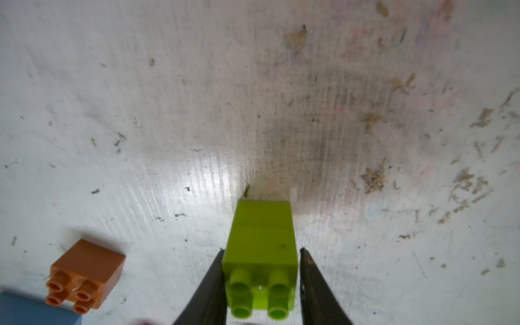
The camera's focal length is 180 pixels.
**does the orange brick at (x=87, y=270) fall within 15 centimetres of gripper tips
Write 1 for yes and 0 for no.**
1

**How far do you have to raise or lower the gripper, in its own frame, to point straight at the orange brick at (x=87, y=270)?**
down: 2.3 centimetres

